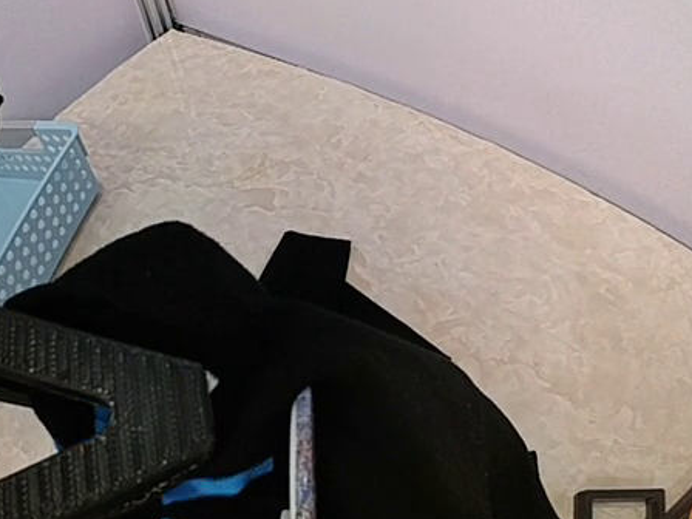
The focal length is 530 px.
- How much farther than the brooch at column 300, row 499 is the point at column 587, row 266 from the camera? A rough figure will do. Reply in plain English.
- Looks like 15in.
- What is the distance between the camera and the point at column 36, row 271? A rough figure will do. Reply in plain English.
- That's 17in.
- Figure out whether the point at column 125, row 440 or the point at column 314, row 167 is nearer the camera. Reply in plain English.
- That would be the point at column 125, row 440.
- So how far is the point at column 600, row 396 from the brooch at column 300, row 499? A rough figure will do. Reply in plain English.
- ~15in
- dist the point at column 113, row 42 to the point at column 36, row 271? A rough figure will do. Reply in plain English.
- 17in or so.
